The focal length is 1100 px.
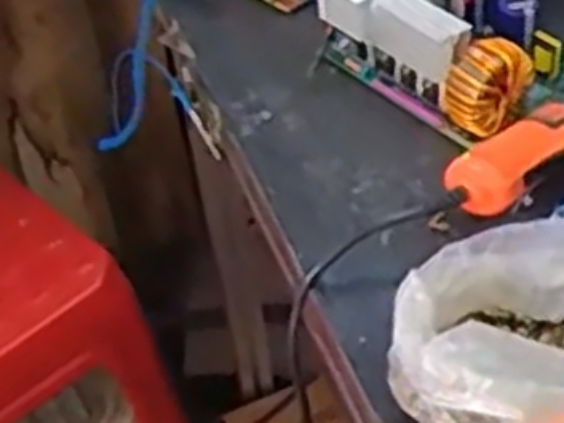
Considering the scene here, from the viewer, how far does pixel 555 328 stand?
60.1 centimetres

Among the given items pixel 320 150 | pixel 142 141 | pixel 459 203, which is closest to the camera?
pixel 459 203

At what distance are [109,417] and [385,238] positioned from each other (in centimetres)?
56.4

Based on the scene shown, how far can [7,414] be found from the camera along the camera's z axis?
1.056 m

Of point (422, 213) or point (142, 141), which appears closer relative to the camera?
point (422, 213)

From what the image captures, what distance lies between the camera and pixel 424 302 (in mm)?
561

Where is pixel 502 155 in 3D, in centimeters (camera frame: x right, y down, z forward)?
(14.1, -3.6, 69.3)

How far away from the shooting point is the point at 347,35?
2.703 ft

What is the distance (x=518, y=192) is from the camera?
0.694 meters

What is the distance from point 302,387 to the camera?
1.323 m

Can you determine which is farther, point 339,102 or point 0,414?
point 0,414

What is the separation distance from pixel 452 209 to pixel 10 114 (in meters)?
0.876

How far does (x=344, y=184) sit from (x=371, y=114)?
0.098 m

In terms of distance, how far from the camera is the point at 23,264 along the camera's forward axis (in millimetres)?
1103

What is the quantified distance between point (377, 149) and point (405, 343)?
268mm

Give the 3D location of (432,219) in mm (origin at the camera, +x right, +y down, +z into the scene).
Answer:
(96, 5, 698)

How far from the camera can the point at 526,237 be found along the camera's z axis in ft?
1.944

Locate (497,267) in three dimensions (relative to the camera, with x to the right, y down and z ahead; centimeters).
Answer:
(11.6, 3.0, 58.3)

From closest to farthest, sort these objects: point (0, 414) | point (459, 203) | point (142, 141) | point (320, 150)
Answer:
point (459, 203) < point (320, 150) < point (0, 414) < point (142, 141)

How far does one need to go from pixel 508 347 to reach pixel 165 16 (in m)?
0.574

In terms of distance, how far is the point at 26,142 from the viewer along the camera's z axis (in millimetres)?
1421

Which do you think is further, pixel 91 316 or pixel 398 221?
pixel 91 316

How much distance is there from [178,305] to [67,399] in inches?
21.16
